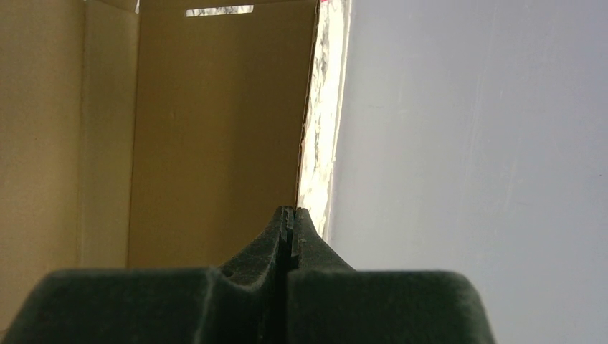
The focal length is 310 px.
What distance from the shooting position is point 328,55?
0.509 metres

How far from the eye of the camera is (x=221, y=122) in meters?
0.187

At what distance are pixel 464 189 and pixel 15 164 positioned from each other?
1.853ft

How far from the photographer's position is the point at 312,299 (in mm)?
31

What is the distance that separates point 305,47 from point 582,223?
53.4cm

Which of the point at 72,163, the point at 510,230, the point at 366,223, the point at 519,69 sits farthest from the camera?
the point at 366,223

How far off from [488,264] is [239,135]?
1.727 ft

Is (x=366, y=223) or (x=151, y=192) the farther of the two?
(x=366, y=223)

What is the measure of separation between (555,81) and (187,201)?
53.5cm

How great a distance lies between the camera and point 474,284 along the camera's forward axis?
54.4 centimetres

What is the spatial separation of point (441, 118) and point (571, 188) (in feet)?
0.708

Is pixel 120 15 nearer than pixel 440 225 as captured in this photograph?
Yes

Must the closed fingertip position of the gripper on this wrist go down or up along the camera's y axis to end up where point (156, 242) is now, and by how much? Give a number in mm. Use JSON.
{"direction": "down", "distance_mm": 30}

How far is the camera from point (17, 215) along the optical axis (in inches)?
6.81

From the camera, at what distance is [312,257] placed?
0.084 m

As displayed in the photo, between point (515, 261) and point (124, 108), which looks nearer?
point (124, 108)

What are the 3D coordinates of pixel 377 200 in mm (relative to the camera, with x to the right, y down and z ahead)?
(140, 52, 608)

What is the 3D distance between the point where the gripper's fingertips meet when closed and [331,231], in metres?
0.525

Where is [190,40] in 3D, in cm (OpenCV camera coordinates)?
(-7.3, -8.4, 19.4)

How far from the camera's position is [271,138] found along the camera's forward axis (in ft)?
0.561

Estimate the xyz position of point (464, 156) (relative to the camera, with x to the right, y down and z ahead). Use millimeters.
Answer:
(270, -29, 525)

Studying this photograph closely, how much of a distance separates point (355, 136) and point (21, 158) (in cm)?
51.4

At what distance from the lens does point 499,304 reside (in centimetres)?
53.0

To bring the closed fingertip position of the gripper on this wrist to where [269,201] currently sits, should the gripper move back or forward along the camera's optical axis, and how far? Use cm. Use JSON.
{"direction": "forward", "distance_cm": 2.3}

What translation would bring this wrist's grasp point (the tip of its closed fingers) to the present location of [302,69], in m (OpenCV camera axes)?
(0.004, -0.072, 0.010)

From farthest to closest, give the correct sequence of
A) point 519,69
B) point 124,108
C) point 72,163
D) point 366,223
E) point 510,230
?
point 366,223 → point 510,230 → point 519,69 → point 124,108 → point 72,163

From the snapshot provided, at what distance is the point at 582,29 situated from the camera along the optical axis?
43.5 cm
